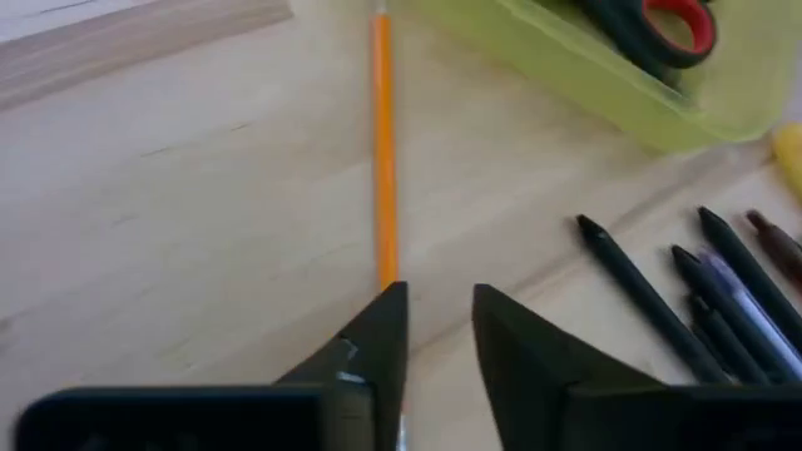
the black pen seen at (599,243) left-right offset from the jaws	Right 8 centimeters.
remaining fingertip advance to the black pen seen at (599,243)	7 centimeters.
